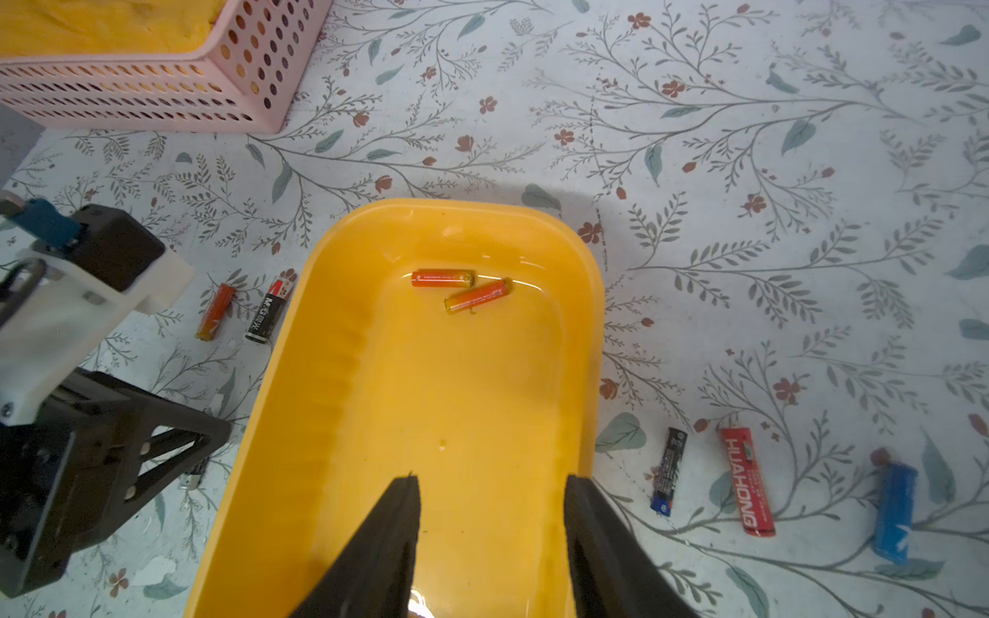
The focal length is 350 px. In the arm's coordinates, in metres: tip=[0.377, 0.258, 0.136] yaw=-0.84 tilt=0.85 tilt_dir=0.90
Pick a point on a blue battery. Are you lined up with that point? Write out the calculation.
Blue battery: at (894, 518)
Spot straight below the gripper: (529, 473)
Error right in the picture ≈ 0.174 m
Error up in the picture ≈ -0.014 m
Picture right, in the arm's axes = (cos(yaw), sin(yaw)) = (cos(-0.84), sin(-0.84)) = (0.667, -0.745)
Picture up, in the arm's axes = (-sin(yaw), cos(yaw)) = (0.745, 0.667)
Move = error right × picture right + error up × picture up = 0.174 × (0.667, -0.745) + (-0.014) × (0.745, 0.667) = (0.106, -0.139) m
Target = tip + move = (0.377, 0.258) + (0.106, -0.139) = (0.483, 0.119) m
Length of the move = √(0.106² + (-0.139)²) = 0.175 m
Lined up (within 0.02 m)? 0.175 ≥ 0.02, so no
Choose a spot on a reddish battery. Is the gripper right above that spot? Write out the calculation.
Reddish battery: at (750, 492)
Spot straight below the gripper: (529, 473)
Error right in the picture ≈ 0.112 m
Error up in the picture ≈ -0.005 m
Picture right, in the arm's axes = (cos(yaw), sin(yaw)) = (cos(-0.84), sin(-0.84)) = (0.667, -0.745)
Picture up, in the arm's axes = (-sin(yaw), cos(yaw)) = (0.745, 0.667)
Move = error right × picture right + error up × picture up = 0.112 × (0.667, -0.745) + (-0.005) × (0.745, 0.667) = (0.071, -0.087) m
Target = tip + move = (0.377, 0.258) + (0.071, -0.087) = (0.448, 0.171) m
Length of the move = √(0.071² + (-0.087)²) = 0.112 m
Lined up (within 0.02 m)? 0.112 ≥ 0.02, so no
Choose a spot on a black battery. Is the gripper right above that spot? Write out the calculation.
Black battery: at (664, 481)
Spot straight below the gripper: (529, 473)
Error right in the picture ≈ 0.074 m
Error up in the picture ≈ -0.002 m
Picture right, in the arm's axes = (cos(yaw), sin(yaw)) = (cos(-0.84), sin(-0.84)) = (0.667, -0.745)
Picture up, in the arm's axes = (-sin(yaw), cos(yaw)) = (0.745, 0.667)
Move = error right × picture right + error up × picture up = 0.074 × (0.667, -0.745) + (-0.002) × (0.745, 0.667) = (0.048, -0.056) m
Target = tip + move = (0.377, 0.258) + (0.048, -0.056) = (0.425, 0.202) m
Length of the move = √(0.048² + (-0.056)²) = 0.074 m
Lined up (within 0.02 m)? 0.074 ≥ 0.02, so no
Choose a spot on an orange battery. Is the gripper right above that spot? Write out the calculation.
Orange battery: at (482, 294)
Spot straight below the gripper: (529, 473)
Error right in the picture ≈ -0.028 m
Error up in the picture ≈ 0.103 m
Picture right, in the arm's axes = (cos(yaw), sin(yaw)) = (cos(-0.84), sin(-0.84)) = (0.667, -0.745)
Picture up, in the arm's axes = (-sin(yaw), cos(yaw)) = (0.745, 0.667)
Move = error right × picture right + error up × picture up = -0.028 × (0.667, -0.745) + 0.103 × (0.745, 0.667) = (0.058, 0.090) m
Target = tip + move = (0.377, 0.258) + (0.058, 0.090) = (0.435, 0.348) m
Length of the move = √(0.058² + 0.090²) = 0.107 m
Lined up (within 0.02 m)? 0.107 ≥ 0.02, so no
